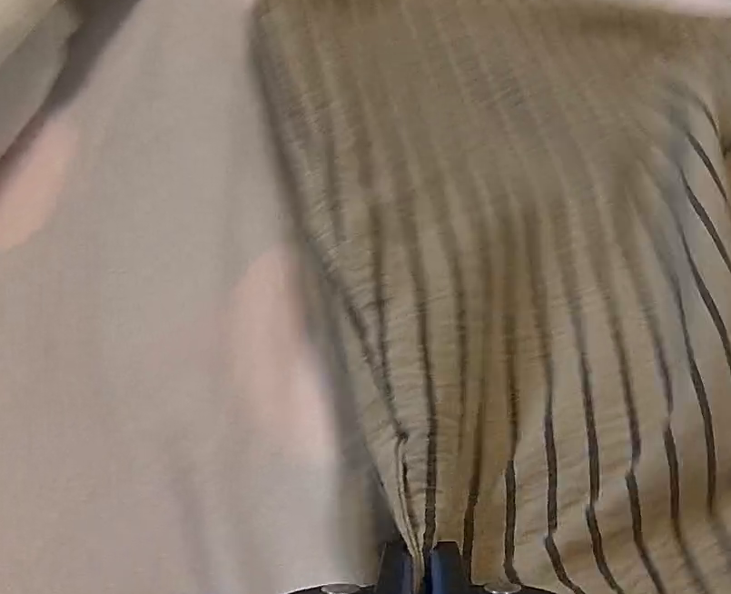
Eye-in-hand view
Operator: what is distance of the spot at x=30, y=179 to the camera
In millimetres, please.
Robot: approximately 235 millimetres
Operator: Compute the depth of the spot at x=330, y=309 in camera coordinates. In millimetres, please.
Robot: approximately 221 millimetres
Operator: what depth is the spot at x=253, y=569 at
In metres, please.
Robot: approximately 0.178 metres
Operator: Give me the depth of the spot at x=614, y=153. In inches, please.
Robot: approximately 9.8 inches
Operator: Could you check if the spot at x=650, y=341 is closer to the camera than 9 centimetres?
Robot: no
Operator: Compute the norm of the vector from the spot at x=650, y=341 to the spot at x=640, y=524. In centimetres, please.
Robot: approximately 6.0 centimetres
